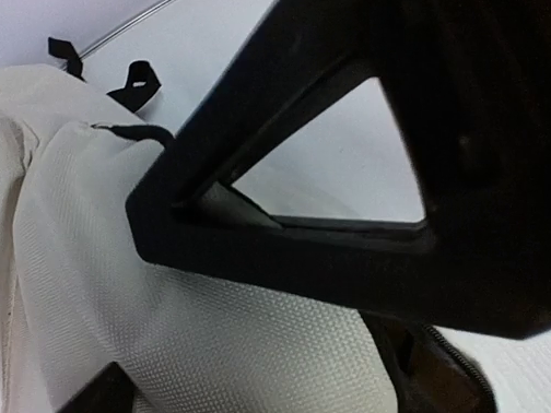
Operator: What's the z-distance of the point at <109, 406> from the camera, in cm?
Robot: 7.5 cm
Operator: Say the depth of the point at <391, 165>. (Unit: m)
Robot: 0.313 m
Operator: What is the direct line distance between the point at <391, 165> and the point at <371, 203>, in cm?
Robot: 4.2 cm
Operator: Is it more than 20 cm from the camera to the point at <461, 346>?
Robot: yes
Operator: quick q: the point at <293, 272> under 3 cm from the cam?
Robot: no
